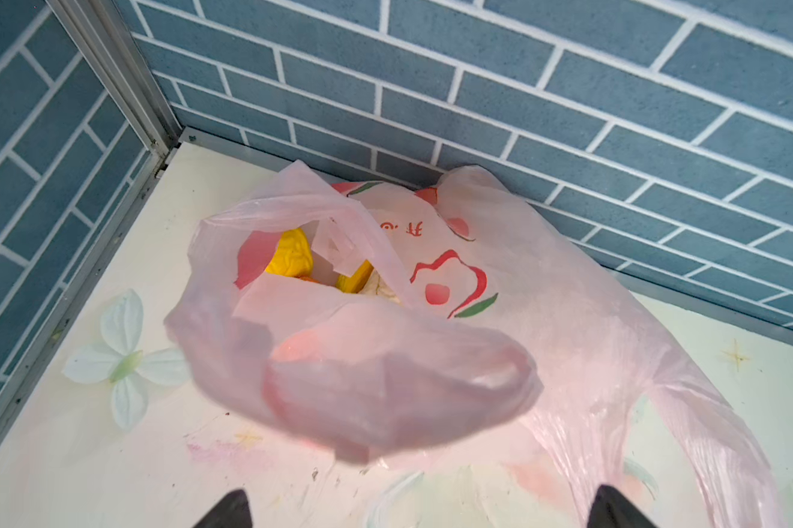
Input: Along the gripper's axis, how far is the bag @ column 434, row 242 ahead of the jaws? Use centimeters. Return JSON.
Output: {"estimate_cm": 22.5}
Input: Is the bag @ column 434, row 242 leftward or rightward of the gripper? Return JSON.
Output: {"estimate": "right"}
